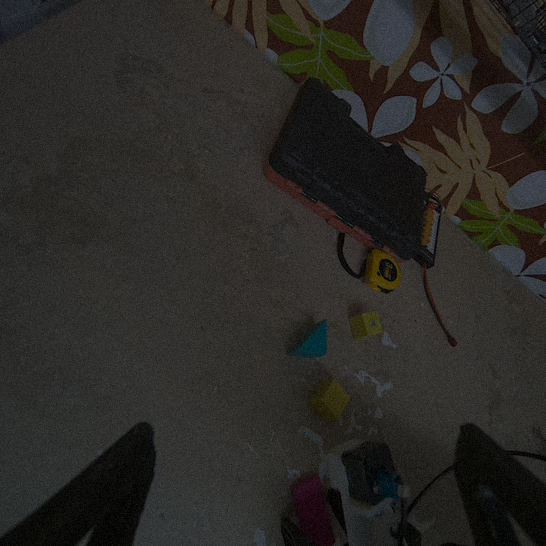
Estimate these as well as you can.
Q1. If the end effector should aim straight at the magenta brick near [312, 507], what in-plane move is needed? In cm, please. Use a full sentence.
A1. The in-plane displacement between the gripper axis and the magenta brick near [312, 507] amounts to 1.0 centimetres right and 25.4 centimetres down.

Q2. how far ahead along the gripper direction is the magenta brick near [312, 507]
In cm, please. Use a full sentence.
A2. The approach depth from the fingertips to the magenta brick near [312, 507] is about 11.5 centimetres.

